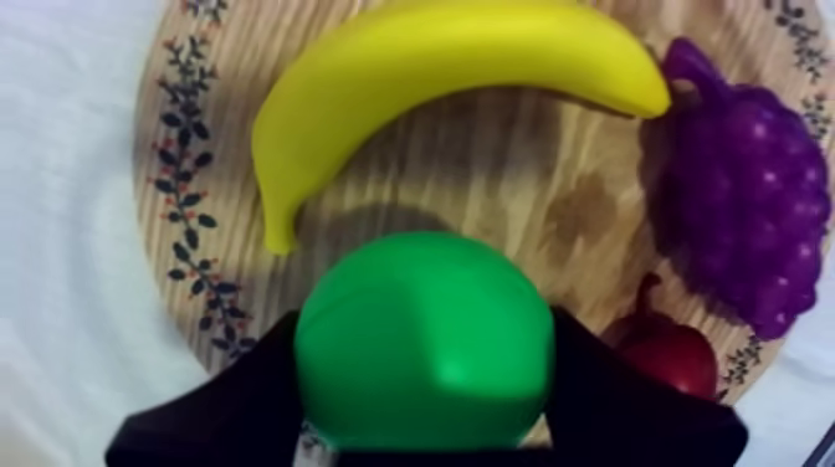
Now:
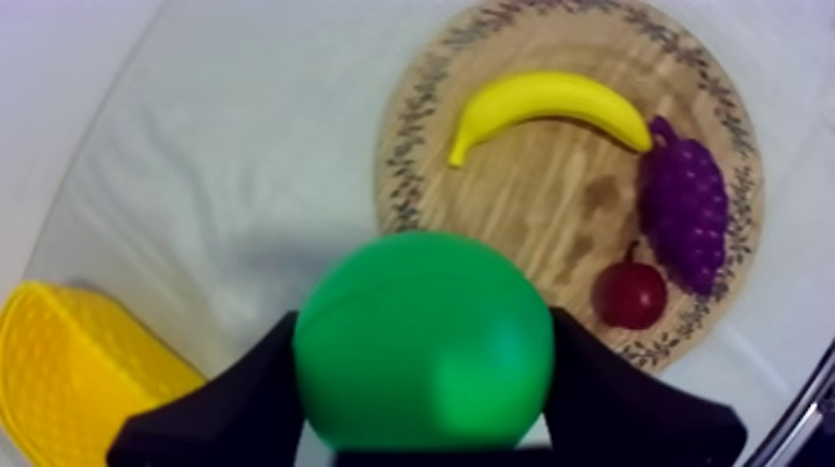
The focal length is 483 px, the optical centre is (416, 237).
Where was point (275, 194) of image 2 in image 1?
[63, 345]
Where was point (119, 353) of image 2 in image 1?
out of view
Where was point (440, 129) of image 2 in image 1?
[232, 188]
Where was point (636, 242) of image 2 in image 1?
[653, 277]
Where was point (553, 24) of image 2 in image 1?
out of view
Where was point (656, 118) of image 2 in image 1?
[673, 45]
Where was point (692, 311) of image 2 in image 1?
[745, 346]
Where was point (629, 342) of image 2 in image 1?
hidden
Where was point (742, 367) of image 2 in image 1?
[806, 378]
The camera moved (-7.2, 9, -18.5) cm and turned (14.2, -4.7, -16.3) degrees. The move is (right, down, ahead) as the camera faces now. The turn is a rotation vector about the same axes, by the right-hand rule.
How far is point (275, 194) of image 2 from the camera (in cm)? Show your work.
In image 1: (63, 345)
Lens distortion: too large to triangulate
Estimated depth ≈ 38.9 cm
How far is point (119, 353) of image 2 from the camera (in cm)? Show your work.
In image 1: out of view, so can't triangulate
Estimated depth ≈ 31.5 cm
